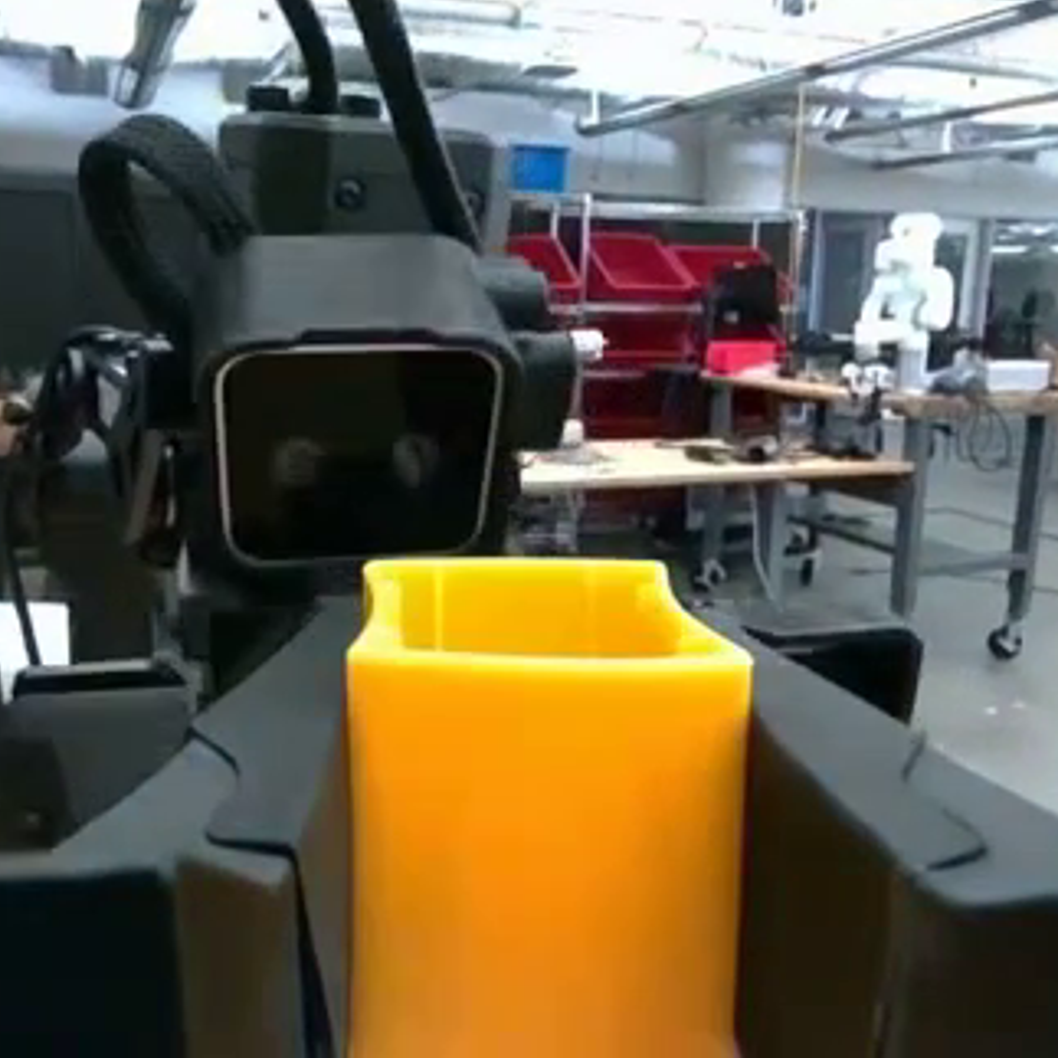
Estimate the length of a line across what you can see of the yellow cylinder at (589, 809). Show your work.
Physical size ≈ 3.0 cm
Edge pixels: (355, 809), (741, 809)
Apparent size = 741 − 355 = 386 px
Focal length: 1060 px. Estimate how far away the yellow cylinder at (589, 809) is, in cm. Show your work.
Depth = focal length × physical size / apparent size = 1060 × 3.0 / 386 = 8.2 cm
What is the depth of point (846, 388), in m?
3.307
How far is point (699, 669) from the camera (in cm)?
8.1
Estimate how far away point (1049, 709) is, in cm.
320.6
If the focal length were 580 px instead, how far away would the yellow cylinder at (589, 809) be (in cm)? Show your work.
Depth = focal length × physical size / apparent size = 580 × 3.0 / 386 = 4.5 cm
